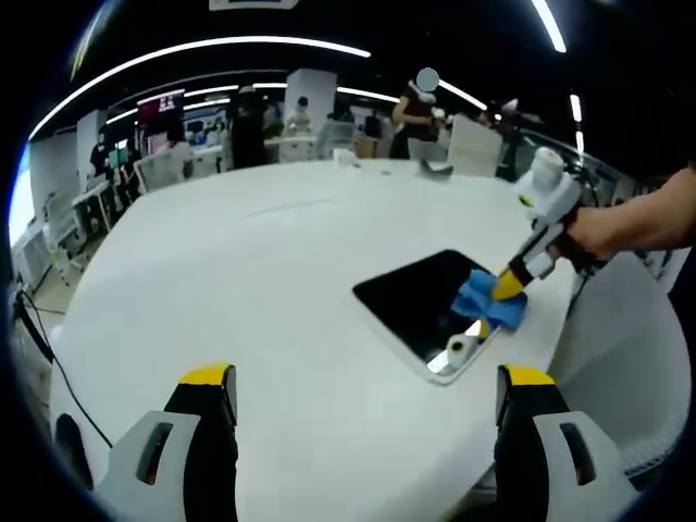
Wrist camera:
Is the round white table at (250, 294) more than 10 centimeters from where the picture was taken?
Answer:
yes
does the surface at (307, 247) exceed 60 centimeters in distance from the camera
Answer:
no
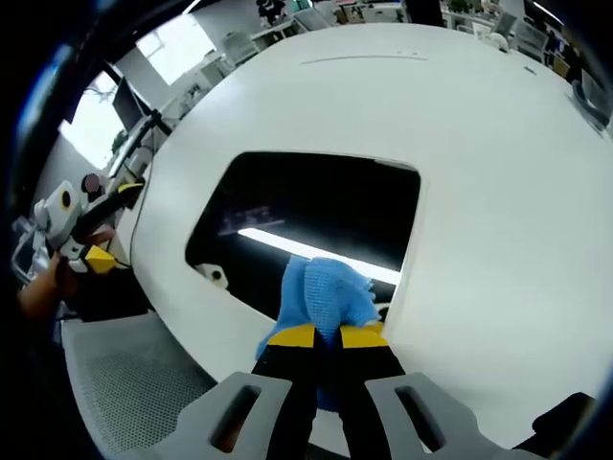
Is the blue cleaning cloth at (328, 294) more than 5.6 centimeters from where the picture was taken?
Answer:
yes
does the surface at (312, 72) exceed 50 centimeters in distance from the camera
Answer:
no
